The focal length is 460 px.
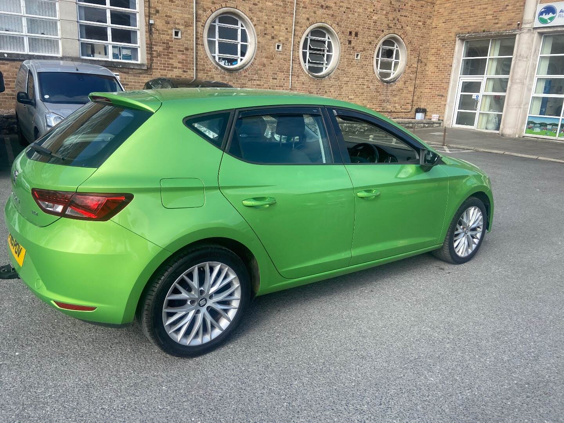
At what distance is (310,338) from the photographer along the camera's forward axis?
10.8ft

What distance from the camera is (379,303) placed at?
152 inches

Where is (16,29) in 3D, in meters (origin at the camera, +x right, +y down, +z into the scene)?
(-7.29, -4.99, 12.56)

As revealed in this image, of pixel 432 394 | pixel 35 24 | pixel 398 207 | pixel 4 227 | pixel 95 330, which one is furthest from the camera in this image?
pixel 35 24

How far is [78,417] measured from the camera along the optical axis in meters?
2.40

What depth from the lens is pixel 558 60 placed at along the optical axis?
55.8ft

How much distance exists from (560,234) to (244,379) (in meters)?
5.18

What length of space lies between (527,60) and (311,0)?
855cm

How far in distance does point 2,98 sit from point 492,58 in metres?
18.0

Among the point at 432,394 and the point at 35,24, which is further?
the point at 35,24

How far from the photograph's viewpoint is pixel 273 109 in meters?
3.36

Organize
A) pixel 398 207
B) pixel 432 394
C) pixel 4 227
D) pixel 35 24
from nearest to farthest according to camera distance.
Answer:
pixel 432 394 → pixel 398 207 → pixel 4 227 → pixel 35 24

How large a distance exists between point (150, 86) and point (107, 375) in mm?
11291

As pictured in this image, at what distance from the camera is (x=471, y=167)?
15.7 feet

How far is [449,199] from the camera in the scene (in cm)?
437

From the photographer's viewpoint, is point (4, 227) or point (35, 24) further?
point (35, 24)

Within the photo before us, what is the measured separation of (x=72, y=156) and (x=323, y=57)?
16558 millimetres

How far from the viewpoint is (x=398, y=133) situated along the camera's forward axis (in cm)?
405

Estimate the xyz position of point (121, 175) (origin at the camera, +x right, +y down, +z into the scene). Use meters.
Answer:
(-0.92, -0.21, 2.62)

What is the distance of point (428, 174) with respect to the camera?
4.14 metres

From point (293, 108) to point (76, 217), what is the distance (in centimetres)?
173

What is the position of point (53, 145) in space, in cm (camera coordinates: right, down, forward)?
(-153, -44, 306)

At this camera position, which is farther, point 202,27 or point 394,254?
point 202,27
